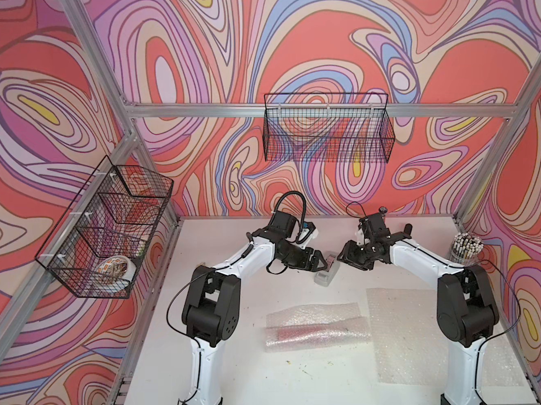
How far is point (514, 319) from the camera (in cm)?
95.7
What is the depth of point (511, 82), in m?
0.867
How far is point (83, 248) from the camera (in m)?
0.715
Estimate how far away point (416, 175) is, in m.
1.124
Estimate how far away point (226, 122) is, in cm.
96.5
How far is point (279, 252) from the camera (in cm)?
75.5
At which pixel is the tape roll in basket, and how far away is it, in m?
(122, 267), 0.727 m
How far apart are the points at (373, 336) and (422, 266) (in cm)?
36.5
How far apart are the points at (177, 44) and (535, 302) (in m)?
1.225
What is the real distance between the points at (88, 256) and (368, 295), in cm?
80.4
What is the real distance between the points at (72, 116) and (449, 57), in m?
0.992
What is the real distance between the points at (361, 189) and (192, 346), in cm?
84.6
